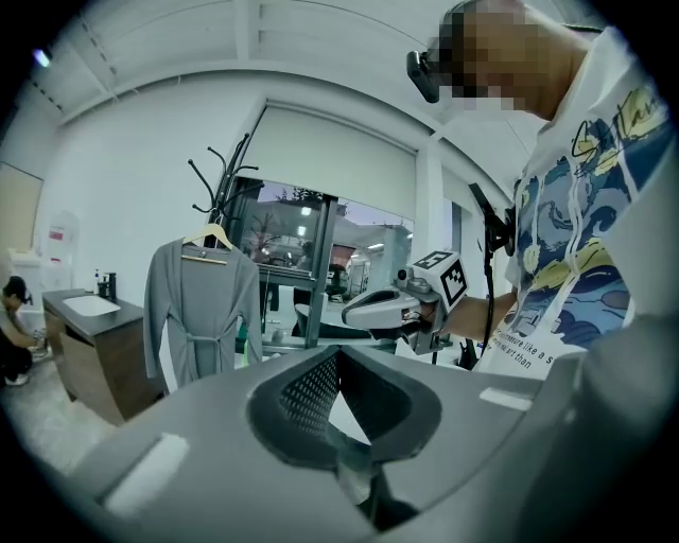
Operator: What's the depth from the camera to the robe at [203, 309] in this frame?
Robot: Its depth is about 52.2 cm.
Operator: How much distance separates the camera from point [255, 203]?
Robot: Close to 110.5 cm.
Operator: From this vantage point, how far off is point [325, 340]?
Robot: Somewhere near 148.7 cm.
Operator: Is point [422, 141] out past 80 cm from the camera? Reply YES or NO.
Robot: YES
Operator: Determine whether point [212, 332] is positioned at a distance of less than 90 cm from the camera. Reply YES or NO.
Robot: YES
